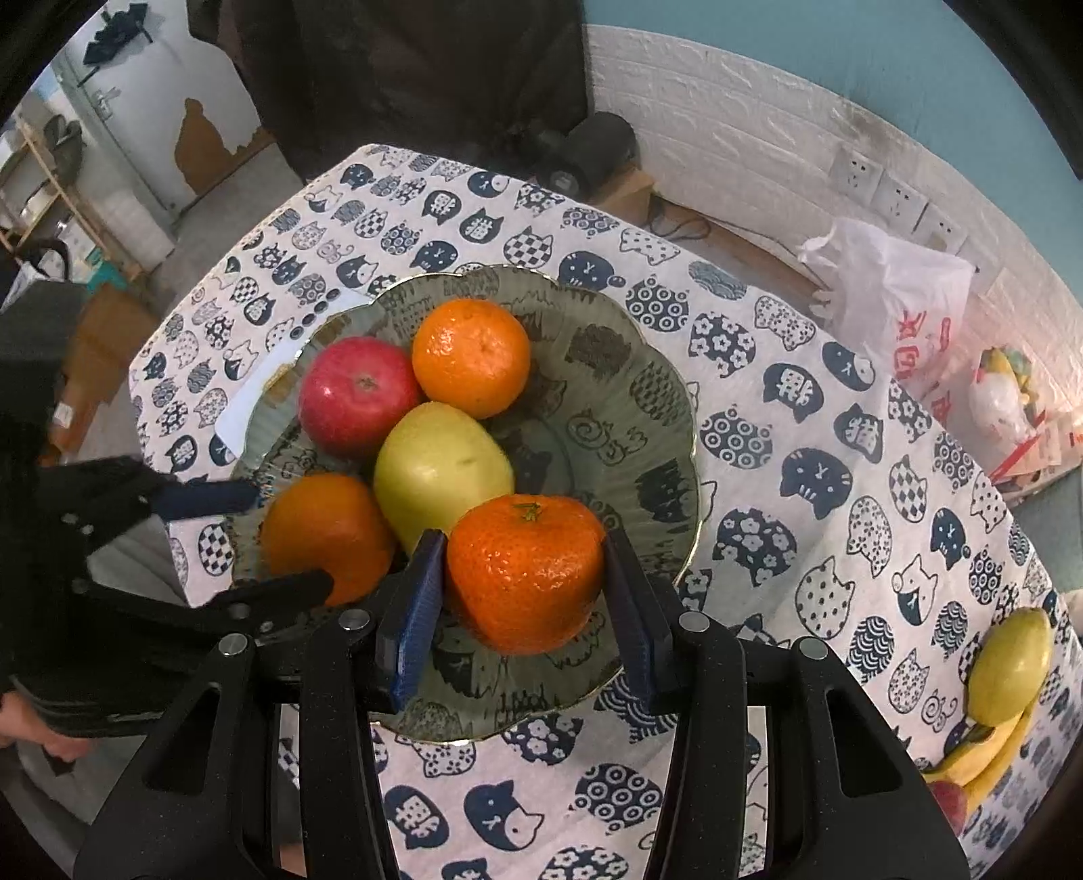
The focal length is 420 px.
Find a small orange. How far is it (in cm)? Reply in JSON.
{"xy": [472, 349], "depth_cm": 20.4}
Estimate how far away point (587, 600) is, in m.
0.105
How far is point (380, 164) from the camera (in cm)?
37.5
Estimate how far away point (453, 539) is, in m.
0.112
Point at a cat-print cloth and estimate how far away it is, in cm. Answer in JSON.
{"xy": [851, 526], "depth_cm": 16.0}
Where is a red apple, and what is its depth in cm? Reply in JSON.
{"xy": [359, 386], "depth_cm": 19.9}
